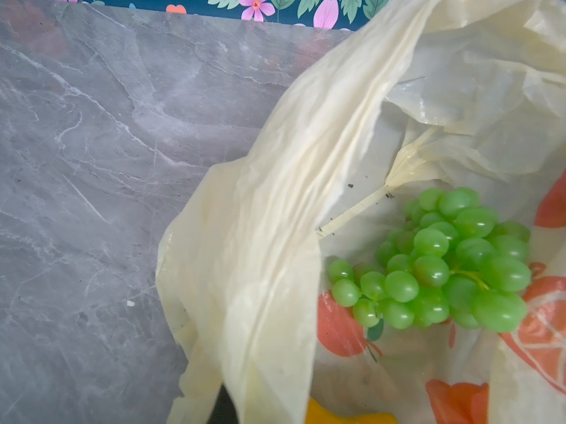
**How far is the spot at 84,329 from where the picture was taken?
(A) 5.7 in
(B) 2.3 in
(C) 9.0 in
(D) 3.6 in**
(A) 5.7 in

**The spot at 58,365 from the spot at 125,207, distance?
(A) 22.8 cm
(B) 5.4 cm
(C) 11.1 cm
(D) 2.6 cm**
(C) 11.1 cm

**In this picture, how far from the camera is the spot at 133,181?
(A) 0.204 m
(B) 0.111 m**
(A) 0.204 m

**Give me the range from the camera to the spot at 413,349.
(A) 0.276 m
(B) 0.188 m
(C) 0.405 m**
(B) 0.188 m

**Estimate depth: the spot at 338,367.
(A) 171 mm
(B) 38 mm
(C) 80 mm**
(A) 171 mm

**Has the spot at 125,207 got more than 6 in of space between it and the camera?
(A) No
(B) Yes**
(B) Yes

